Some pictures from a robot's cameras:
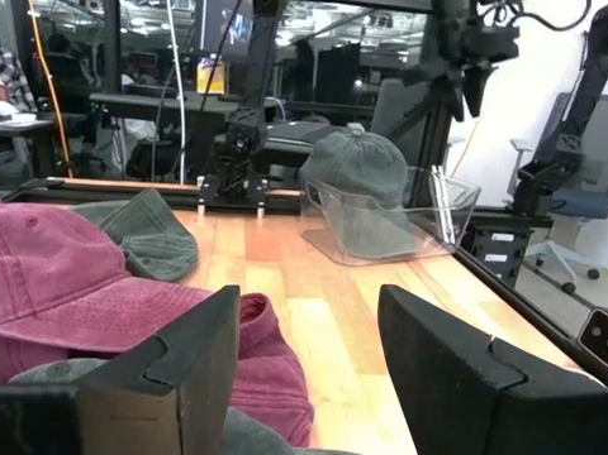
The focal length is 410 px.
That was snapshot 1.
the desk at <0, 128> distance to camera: 66.4 inches.
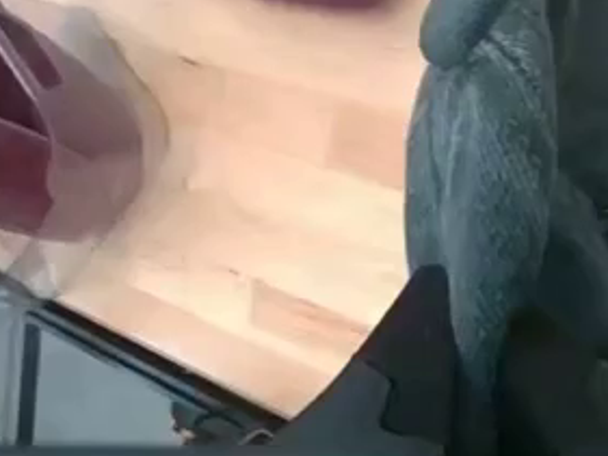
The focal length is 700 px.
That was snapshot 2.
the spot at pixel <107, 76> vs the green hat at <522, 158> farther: The spot at pixel <107, 76>.
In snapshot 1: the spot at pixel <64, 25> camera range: 104.0 inches.
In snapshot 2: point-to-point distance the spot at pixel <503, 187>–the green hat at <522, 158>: 0.2 inches.
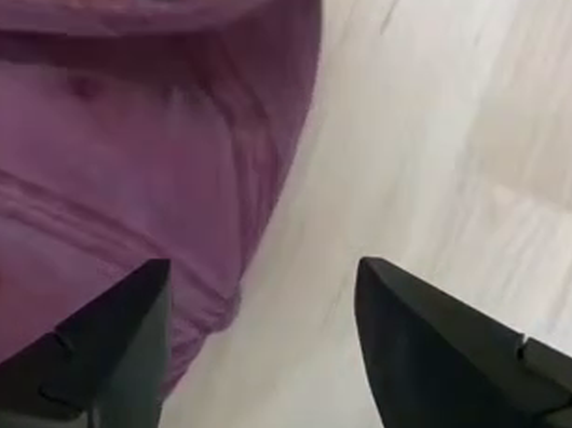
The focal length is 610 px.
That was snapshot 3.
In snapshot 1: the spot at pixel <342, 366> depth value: 14.7 inches.
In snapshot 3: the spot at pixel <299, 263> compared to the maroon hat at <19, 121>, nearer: The maroon hat at <19, 121>.
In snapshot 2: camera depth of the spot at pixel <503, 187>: 3.6 inches.
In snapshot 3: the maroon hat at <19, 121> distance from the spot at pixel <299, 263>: 3.5 inches.
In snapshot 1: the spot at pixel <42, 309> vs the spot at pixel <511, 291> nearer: The spot at pixel <42, 309>.
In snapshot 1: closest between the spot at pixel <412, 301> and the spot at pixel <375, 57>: The spot at pixel <412, 301>.
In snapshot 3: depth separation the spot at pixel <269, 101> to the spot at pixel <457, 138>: 1.6 inches.
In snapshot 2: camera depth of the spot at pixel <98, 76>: 21.8 inches.
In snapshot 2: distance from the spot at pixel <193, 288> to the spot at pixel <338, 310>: 5.1 inches.
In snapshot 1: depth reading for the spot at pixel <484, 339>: 2.9 inches.
